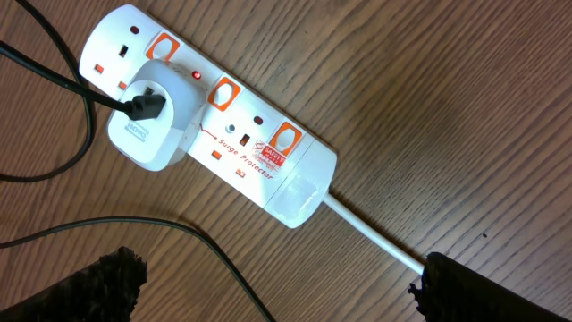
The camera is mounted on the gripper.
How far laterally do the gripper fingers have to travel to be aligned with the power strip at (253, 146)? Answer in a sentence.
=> I'd say 0.9 inches left.
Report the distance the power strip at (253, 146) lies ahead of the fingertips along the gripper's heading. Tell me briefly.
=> 4.8 inches more.
